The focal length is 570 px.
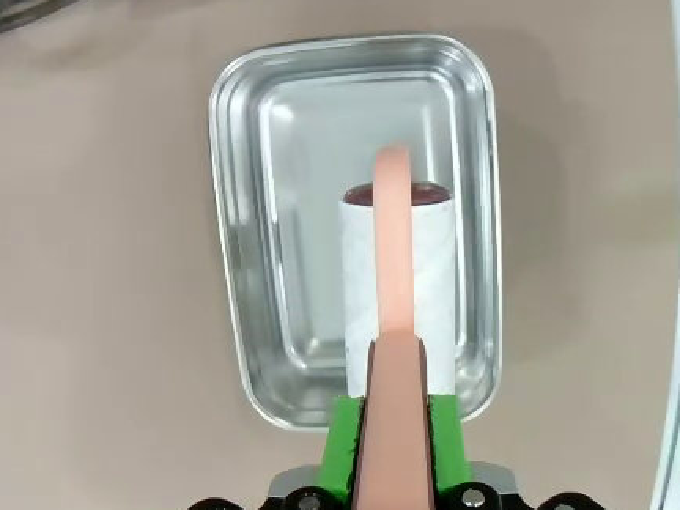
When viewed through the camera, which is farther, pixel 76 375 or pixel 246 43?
pixel 76 375

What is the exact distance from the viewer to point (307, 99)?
296 millimetres

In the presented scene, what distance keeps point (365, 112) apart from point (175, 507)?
293 millimetres

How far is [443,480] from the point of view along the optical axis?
0.367 feet

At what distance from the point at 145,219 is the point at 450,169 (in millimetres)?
177

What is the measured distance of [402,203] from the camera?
16.9 centimetres

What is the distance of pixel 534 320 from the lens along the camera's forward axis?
31.0cm

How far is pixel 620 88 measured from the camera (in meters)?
0.28

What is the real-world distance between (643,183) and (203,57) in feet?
0.84

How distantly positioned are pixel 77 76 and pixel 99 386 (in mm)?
198

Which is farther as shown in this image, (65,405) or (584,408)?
(65,405)

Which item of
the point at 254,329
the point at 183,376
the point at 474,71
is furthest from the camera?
the point at 183,376

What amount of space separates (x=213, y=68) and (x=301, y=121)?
0.06 meters

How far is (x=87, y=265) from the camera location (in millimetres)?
334

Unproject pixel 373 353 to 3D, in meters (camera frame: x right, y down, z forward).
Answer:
(0.009, 0.027, 0.157)

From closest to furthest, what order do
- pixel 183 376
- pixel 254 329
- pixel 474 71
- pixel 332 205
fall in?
1. pixel 474 71
2. pixel 254 329
3. pixel 332 205
4. pixel 183 376

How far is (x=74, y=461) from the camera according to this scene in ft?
1.21

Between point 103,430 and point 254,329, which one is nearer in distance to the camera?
point 254,329

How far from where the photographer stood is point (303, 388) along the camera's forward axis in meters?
0.29

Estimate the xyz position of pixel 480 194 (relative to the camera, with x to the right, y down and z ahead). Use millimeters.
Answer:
(64, -28, 256)

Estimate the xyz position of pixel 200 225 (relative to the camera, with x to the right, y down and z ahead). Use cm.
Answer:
(-8.0, -1.7, 32.0)

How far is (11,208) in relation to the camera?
333 millimetres

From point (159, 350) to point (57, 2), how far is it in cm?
22.1
